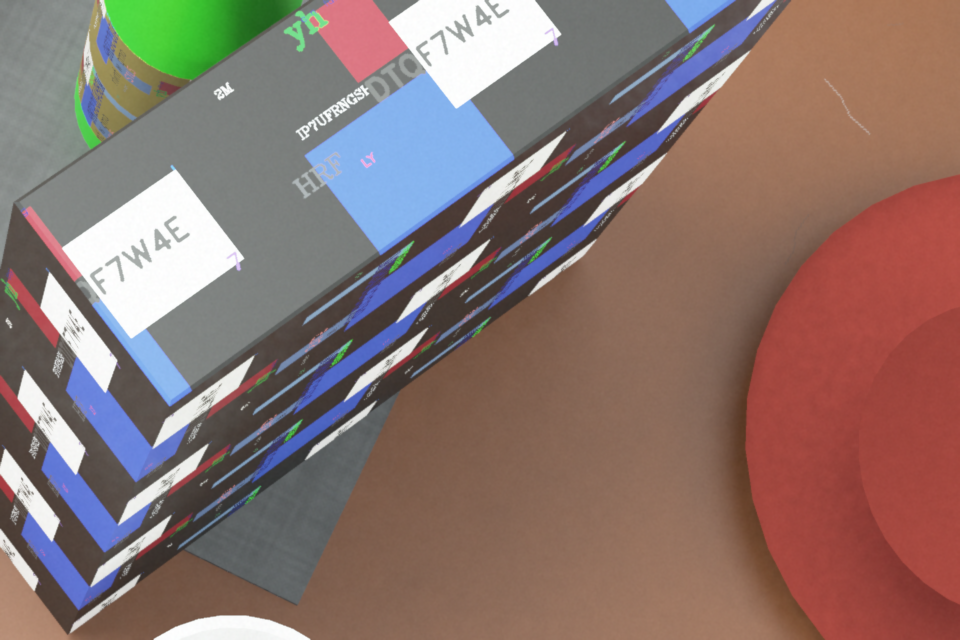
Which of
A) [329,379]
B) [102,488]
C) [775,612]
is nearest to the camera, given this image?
[102,488]

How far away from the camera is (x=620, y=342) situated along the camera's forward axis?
0.993m

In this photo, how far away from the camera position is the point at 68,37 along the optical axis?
982mm

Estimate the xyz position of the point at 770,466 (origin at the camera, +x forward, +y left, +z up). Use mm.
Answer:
(977, -85, -43)

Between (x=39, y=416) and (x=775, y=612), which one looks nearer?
(x=39, y=416)

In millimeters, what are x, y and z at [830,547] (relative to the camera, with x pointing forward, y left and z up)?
(977, -103, -67)

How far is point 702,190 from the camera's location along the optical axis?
1010 millimetres

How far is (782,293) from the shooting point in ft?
3.302

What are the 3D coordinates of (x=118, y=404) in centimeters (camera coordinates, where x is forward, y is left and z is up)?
(70.3, 7.6, -1.8)

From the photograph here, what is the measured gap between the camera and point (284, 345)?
0.704 meters

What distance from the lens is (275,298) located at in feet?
2.213

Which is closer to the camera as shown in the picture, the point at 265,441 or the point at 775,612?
the point at 265,441

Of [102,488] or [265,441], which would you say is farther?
[265,441]

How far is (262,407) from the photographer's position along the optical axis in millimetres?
776

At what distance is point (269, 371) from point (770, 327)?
0.963 feet

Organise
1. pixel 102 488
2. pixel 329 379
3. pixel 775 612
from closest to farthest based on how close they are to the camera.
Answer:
pixel 102 488
pixel 329 379
pixel 775 612

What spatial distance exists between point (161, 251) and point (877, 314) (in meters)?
0.377

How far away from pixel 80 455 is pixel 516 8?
0.155 m

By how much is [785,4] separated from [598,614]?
25.1cm

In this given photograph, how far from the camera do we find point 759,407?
3.217 ft

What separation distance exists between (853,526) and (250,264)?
354 mm

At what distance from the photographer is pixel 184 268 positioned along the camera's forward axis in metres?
0.672

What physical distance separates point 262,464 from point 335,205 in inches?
8.64
